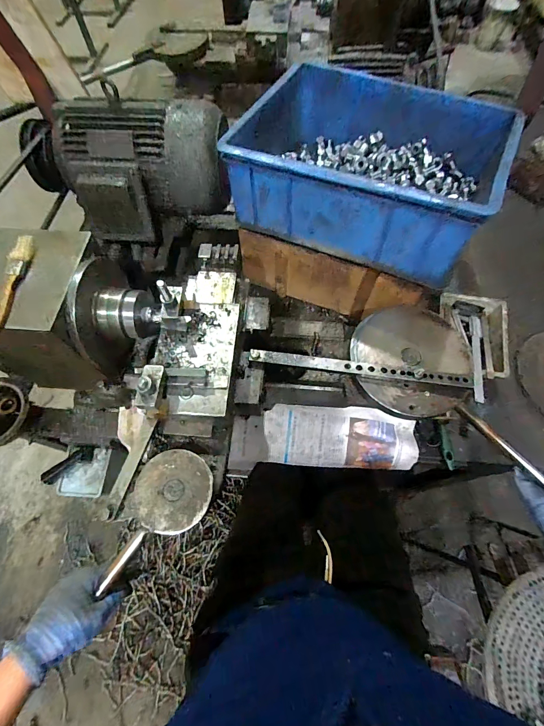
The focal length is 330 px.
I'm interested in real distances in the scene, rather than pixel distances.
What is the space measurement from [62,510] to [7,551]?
21.4 cm

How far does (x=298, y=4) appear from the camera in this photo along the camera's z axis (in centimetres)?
104.9

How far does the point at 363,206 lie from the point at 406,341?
0.711 feet

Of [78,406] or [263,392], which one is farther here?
[78,406]

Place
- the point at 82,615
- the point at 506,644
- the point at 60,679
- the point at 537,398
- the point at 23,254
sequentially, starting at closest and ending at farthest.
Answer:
the point at 82,615 → the point at 23,254 → the point at 506,644 → the point at 60,679 → the point at 537,398

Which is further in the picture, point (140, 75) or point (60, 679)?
point (140, 75)

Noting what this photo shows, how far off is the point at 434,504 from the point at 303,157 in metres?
1.196

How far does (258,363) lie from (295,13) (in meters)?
1.229

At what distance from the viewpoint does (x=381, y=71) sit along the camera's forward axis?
2.408 feet

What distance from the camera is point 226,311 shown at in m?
0.504

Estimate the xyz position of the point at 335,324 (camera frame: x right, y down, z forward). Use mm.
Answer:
(109, -65, 571)

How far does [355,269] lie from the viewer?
60.0 cm

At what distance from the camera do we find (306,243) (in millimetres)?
581

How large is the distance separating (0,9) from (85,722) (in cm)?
177.8

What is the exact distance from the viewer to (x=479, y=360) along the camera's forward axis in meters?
0.630

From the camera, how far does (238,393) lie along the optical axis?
511 mm

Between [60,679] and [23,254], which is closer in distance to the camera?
[23,254]

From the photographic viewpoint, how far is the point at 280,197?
1.735ft

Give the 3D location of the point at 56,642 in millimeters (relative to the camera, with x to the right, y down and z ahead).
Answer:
(-221, 287, 342)

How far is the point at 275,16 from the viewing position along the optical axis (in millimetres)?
915

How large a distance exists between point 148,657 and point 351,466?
39.66 inches

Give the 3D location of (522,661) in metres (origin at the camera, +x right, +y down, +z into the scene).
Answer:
(0.390, 0.466, 0.519)

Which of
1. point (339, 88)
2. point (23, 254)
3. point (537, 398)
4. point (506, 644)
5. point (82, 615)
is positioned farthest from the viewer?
point (537, 398)
